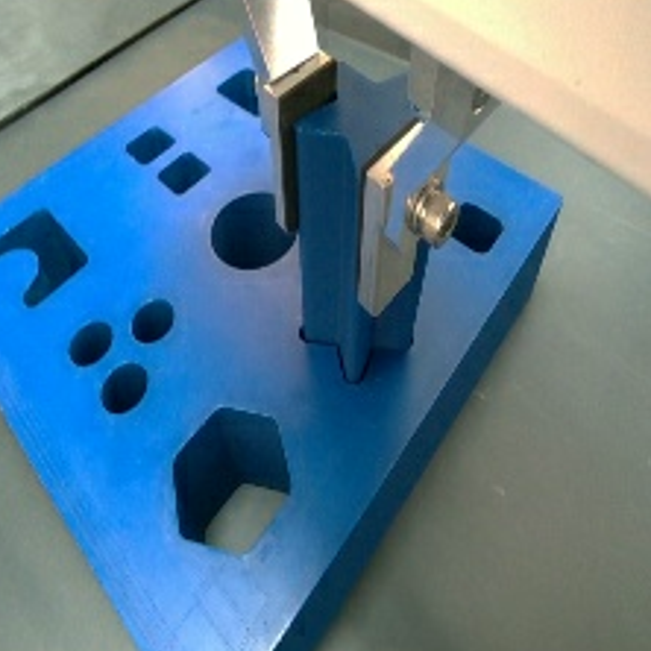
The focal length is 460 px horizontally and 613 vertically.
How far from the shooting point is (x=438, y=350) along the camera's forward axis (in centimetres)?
18.5

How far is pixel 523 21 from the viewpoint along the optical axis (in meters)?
0.064

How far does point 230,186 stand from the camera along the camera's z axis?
24.0 cm

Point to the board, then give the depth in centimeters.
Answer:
(397, 455), 16.3 centimeters

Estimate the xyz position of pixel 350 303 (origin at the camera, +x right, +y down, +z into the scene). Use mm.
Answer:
(9, -6, 158)

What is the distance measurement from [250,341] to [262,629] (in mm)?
84

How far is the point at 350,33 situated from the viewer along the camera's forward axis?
42.0cm

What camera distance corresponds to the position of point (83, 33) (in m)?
0.400

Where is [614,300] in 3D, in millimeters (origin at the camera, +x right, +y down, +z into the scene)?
(163, -11, 258)

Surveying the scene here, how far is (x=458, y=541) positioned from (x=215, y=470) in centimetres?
10.7

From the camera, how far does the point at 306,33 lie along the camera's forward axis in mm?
129

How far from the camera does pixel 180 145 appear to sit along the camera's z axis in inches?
10.23

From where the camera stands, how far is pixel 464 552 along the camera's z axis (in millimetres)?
194

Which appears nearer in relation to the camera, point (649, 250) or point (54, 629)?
point (54, 629)

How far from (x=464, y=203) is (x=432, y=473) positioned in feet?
0.328

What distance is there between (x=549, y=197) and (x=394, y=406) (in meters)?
0.123

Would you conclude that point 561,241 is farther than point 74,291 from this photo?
Yes

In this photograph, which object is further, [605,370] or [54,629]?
[605,370]
